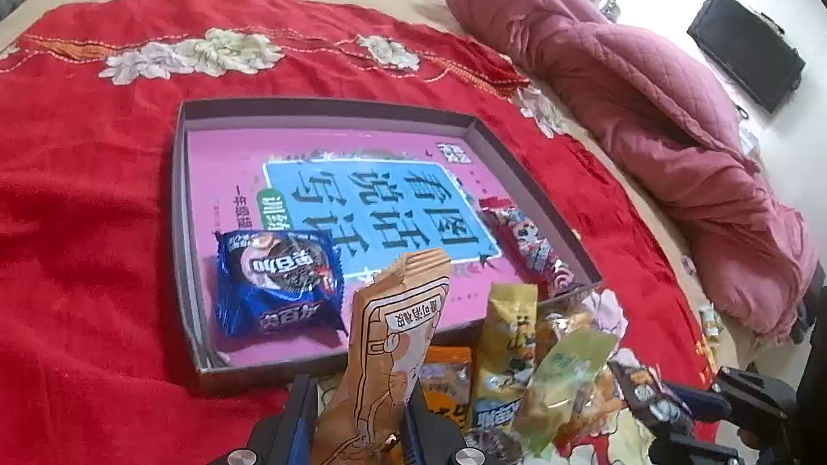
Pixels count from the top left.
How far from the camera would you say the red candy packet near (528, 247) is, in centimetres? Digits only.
27.9
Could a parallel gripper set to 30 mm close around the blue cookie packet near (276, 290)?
No
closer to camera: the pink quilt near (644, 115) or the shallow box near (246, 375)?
shallow box
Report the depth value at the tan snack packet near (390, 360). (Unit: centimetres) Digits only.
8.6
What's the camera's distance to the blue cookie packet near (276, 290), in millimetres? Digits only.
183
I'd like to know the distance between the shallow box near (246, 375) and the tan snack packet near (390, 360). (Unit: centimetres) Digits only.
9.3
